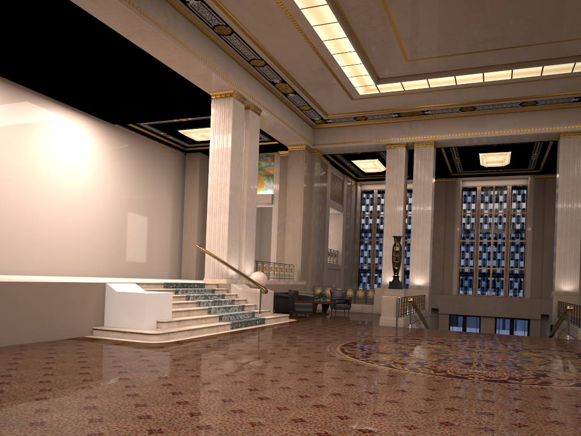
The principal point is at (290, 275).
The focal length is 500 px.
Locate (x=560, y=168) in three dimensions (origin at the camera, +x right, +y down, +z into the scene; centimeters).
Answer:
(896, -353, 1660)

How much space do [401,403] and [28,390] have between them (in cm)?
361

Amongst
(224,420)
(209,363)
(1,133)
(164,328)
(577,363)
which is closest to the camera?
(224,420)

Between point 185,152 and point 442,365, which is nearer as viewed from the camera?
point 442,365

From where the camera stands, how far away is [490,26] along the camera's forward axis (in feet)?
39.7

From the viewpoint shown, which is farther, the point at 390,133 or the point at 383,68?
the point at 390,133

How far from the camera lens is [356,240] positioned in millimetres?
26210

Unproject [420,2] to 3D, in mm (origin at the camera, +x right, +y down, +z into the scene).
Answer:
(2893, -6085, 11154)

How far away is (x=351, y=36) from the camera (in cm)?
1271

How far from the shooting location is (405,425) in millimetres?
4114

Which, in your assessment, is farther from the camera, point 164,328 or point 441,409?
point 164,328

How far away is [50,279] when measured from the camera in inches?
425

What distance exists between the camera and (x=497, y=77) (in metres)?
14.7

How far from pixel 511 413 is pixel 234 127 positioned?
11.5 meters

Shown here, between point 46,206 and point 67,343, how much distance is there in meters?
8.66

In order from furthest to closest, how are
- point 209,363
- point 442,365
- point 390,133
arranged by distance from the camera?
point 390,133
point 442,365
point 209,363

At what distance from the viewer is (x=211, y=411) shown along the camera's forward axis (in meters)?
4.32

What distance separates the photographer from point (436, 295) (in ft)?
79.3

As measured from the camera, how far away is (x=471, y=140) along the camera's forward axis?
17.8 metres

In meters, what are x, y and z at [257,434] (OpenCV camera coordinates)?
(-0.25, 1.19, 3.74)

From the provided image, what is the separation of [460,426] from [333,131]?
1676 centimetres

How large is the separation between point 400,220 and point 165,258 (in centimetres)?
955

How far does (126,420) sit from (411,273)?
1556 centimetres
